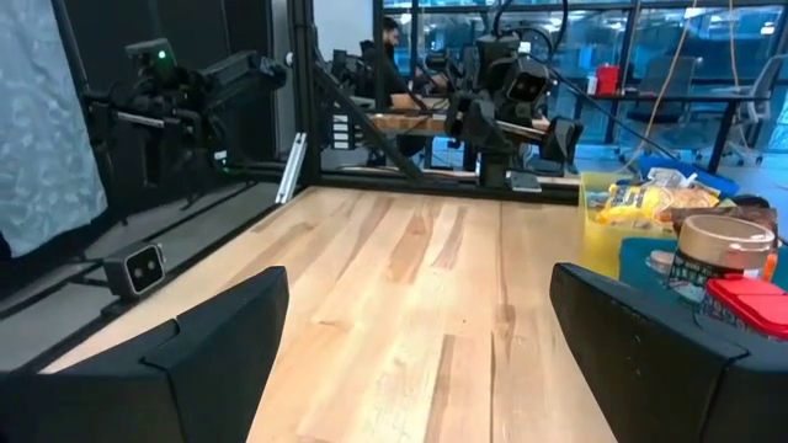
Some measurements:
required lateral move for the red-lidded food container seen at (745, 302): right
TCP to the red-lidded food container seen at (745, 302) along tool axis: 0.143 m
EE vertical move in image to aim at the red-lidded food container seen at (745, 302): down
